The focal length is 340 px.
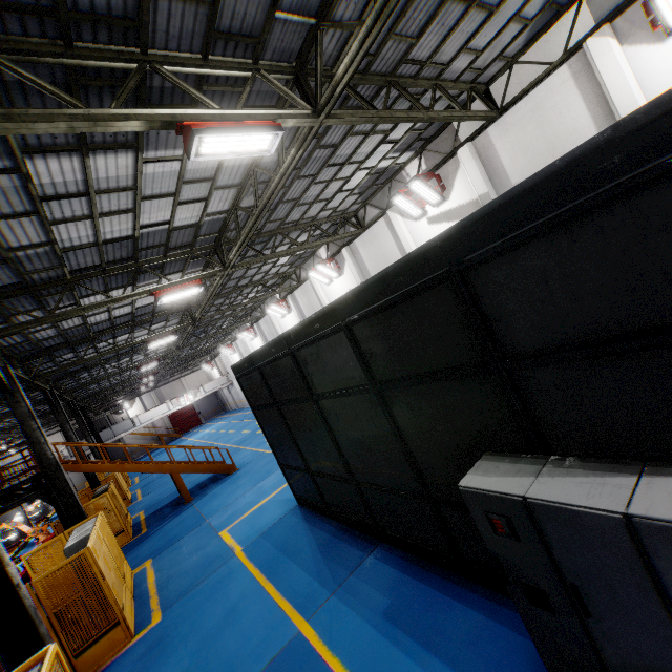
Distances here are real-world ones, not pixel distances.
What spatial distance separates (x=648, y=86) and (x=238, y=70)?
32.3ft

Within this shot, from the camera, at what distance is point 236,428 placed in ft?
100.0

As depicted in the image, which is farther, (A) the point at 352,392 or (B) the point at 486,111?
(B) the point at 486,111

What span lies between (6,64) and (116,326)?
48.4ft

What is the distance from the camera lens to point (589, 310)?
2549 mm

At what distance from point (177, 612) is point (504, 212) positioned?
32.7ft

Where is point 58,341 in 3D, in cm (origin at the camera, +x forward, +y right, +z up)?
(1527, -1262, -26)

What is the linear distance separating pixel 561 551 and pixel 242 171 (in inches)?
396

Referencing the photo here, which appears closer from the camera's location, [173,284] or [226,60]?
[226,60]

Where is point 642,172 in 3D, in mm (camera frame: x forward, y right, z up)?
(2027, 1847, 985)

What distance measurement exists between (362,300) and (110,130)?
4233 millimetres

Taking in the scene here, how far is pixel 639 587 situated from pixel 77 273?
43.8 ft

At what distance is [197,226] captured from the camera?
428 inches

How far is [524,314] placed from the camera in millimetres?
2926

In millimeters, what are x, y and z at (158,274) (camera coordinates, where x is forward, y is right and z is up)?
(11648, -6170, 2129)

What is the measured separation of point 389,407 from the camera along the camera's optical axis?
490cm

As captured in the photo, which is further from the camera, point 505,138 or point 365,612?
point 505,138

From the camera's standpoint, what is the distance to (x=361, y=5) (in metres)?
6.04

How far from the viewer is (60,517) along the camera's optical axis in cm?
1297

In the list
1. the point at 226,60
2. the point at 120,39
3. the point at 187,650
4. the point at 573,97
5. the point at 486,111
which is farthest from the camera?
the point at 486,111

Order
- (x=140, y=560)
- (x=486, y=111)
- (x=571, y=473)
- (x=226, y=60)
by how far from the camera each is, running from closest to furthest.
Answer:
1. (x=571, y=473)
2. (x=226, y=60)
3. (x=486, y=111)
4. (x=140, y=560)

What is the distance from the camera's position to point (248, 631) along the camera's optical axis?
599 centimetres

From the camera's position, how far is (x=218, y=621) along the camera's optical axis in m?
6.63
